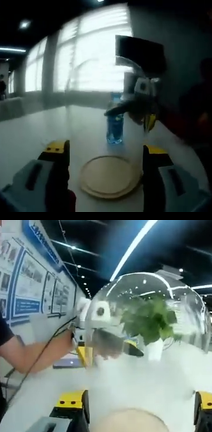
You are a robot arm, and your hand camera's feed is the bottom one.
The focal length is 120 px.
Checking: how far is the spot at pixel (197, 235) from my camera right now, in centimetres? About 148.5 centimetres
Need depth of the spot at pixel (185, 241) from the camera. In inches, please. About 72.6 inches
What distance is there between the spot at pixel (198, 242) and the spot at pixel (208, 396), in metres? About 3.087 metres
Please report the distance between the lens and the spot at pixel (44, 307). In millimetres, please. About 2953 millimetres
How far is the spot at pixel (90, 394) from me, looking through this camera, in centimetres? About 31.1 centimetres
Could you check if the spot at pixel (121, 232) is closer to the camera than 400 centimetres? Yes
